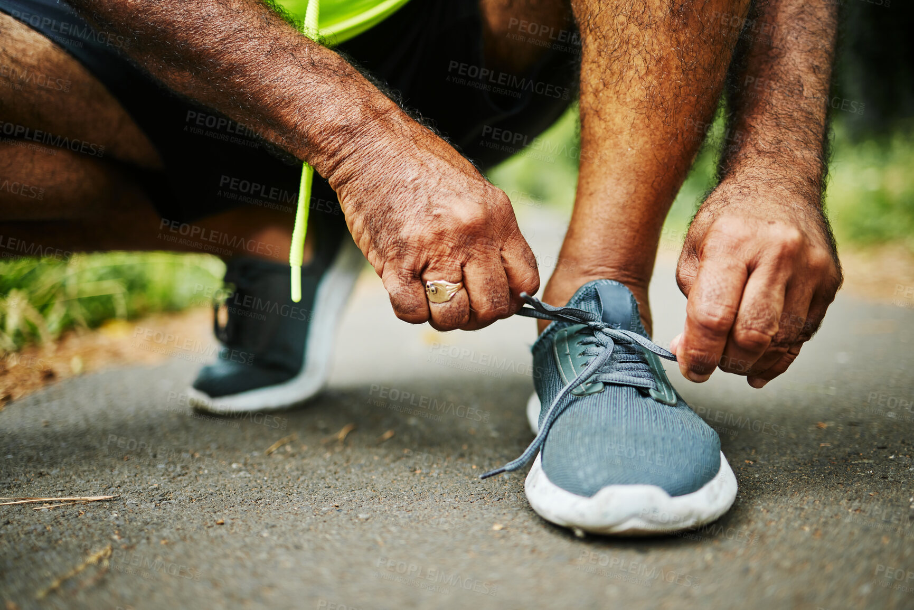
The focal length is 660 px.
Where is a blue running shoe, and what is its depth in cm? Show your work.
Location: (615, 426)
Edge pixels: (562, 307), (662, 532)
Size in pixels = sqrt((662 - 562)**2 + (532 - 307)**2) = 246 px
Actual size ~ 14.1 cm
Depth = focal length * actual size / size in pixels = 660 * 14.1 / 246 = 37.8 cm
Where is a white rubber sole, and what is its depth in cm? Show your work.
Location: (628, 501)
Edge pixels: (524, 488), (727, 510)
Size in pixels = sqrt((727 - 524)**2 + (510 - 488)**2) = 204 px
Actual size ~ 10.5 cm
Depth = focal length * actual size / size in pixels = 660 * 10.5 / 204 = 34.0 cm
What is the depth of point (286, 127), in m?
0.421
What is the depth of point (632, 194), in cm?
47.2
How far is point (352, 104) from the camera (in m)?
0.415
